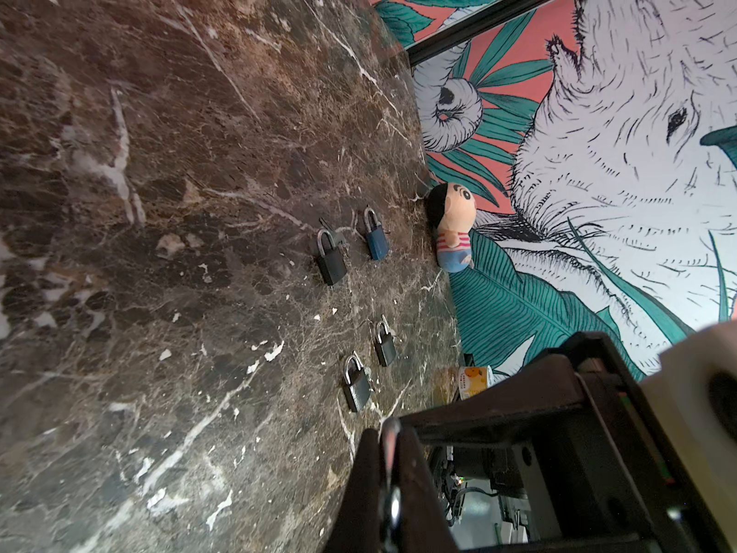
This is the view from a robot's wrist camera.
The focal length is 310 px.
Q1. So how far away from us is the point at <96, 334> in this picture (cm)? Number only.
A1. 15.8

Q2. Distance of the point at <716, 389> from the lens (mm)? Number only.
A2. 66

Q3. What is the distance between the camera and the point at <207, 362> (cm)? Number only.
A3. 20.2

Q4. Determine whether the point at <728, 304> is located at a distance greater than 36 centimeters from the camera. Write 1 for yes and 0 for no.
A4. 1

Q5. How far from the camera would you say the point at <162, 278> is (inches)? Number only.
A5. 7.3

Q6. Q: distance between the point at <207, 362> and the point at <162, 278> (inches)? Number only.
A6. 2.1

